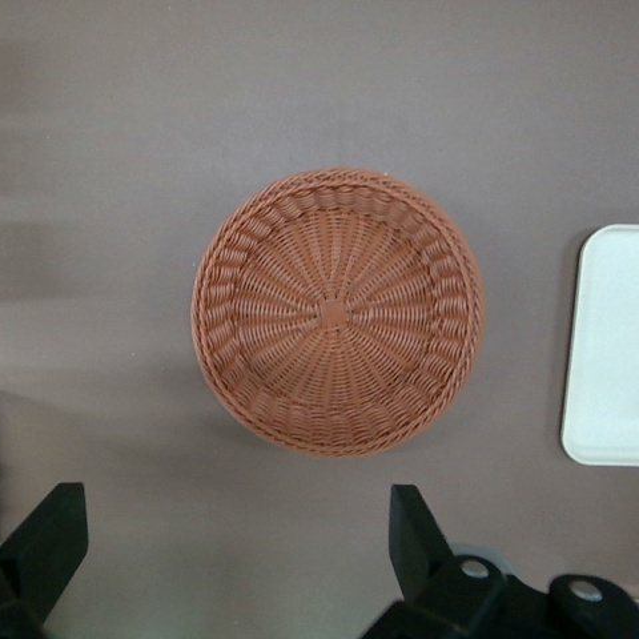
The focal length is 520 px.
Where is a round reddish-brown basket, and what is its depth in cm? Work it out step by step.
Location: (337, 309)
Edge pixels: (192, 312), (482, 312)
Apparent size = 482 - 192 = 290 px
Real size: about 29.1 cm
Distance = focal length * real size / apparent size = 520 * 29.1 / 290 = 52.2 cm
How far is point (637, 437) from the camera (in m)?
0.577
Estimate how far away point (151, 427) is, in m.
0.601
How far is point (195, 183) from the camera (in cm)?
55.8
